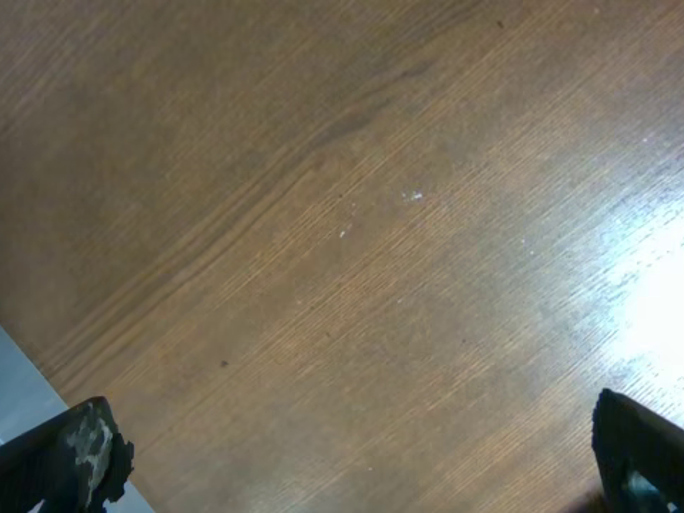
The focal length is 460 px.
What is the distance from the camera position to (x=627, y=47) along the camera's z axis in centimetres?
29.9

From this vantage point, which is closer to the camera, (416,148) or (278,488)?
(416,148)

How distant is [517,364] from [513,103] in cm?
17.7

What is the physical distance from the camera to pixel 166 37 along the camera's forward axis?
1.049 feet

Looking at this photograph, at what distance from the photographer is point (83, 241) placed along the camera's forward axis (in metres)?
0.337

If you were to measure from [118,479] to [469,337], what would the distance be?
26.7 cm

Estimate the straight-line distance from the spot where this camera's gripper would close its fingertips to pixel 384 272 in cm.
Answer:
23.1

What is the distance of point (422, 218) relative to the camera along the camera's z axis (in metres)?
0.318

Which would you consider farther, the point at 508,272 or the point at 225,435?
the point at 225,435

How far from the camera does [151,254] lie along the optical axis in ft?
1.095

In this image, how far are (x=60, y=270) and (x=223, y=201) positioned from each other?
5.34 inches

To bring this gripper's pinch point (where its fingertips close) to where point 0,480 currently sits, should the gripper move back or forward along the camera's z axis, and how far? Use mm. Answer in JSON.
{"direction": "back", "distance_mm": 32}

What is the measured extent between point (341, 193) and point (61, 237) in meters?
0.210

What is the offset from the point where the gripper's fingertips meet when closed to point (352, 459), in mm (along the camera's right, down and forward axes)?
(9, 114, 242)

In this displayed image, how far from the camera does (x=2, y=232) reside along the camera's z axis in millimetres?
342

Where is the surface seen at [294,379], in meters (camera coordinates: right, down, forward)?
(-0.035, 0.089, 0.335)

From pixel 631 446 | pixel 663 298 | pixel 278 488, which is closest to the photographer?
pixel 631 446

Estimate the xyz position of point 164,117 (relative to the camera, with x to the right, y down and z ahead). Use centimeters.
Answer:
(-12.6, -9.8, 32.5)

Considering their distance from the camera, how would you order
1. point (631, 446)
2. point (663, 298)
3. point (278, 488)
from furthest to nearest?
point (278, 488)
point (663, 298)
point (631, 446)

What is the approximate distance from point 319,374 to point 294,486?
0.089m

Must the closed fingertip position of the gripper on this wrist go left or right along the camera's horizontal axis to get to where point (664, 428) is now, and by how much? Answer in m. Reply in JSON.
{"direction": "right", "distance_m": 0.053}

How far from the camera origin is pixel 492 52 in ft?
1.000

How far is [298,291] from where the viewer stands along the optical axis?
328 millimetres

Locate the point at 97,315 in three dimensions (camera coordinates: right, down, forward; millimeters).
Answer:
(-182, 44, 341)

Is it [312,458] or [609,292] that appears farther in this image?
[312,458]

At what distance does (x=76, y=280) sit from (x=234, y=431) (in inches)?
6.41

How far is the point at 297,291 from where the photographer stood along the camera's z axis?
32.8 cm
